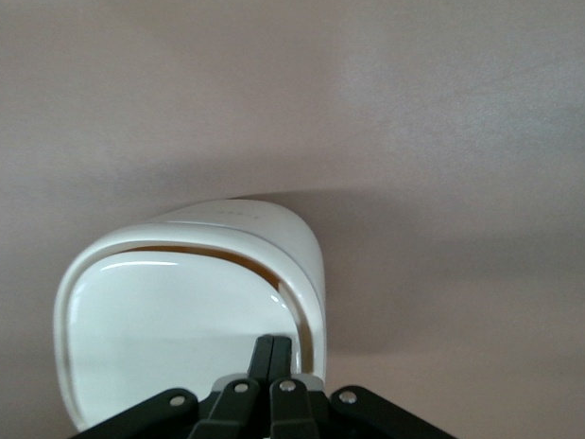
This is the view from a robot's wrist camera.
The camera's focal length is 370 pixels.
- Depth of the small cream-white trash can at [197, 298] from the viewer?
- Approximately 15.8 centimetres
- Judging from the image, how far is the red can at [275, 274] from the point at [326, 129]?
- Not found
